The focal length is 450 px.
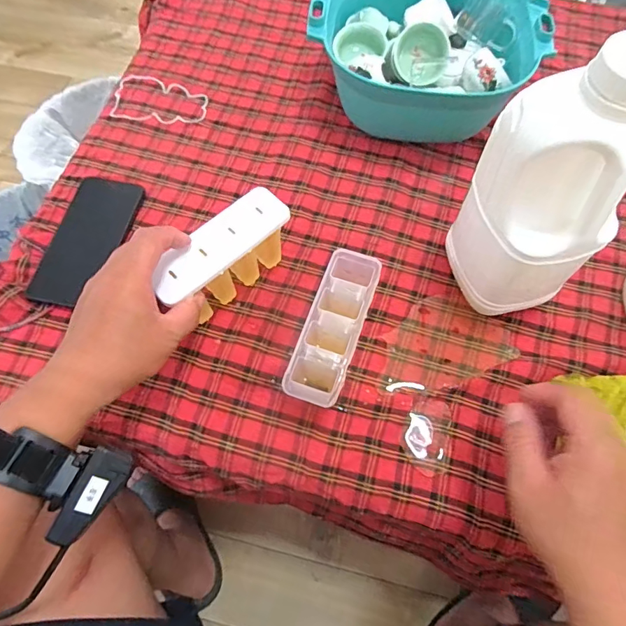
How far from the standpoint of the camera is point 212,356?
0.463 metres

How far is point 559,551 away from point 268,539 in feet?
2.041

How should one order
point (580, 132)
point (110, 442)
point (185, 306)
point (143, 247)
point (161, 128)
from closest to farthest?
point (580, 132)
point (143, 247)
point (185, 306)
point (110, 442)
point (161, 128)

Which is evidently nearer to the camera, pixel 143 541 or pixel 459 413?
pixel 459 413

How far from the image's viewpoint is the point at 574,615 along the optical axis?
276 mm

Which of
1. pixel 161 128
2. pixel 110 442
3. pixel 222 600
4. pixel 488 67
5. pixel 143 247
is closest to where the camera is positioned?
pixel 143 247

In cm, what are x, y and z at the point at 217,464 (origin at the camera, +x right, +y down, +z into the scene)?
(-9.0, 14.3, 42.7)

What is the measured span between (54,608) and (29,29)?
1.673 meters

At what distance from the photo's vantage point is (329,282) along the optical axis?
1.341 feet

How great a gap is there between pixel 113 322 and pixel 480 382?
1.106 ft

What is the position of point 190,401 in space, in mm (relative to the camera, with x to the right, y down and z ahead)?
(-120, 87, 443)

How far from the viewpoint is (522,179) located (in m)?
0.331

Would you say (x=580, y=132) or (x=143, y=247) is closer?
(x=580, y=132)

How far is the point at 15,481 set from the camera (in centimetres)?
29.6

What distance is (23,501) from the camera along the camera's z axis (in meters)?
0.299

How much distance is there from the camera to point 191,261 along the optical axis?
0.414 metres

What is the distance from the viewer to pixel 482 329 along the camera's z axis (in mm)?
469

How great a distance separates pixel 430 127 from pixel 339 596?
74.5 centimetres

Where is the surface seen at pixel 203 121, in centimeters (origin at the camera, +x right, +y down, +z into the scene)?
(-14.4, -25.1, 59.7)

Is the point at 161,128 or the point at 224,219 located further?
the point at 161,128

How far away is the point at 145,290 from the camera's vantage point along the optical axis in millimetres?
363

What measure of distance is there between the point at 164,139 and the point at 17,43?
1.237m

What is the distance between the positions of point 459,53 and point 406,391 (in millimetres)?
434
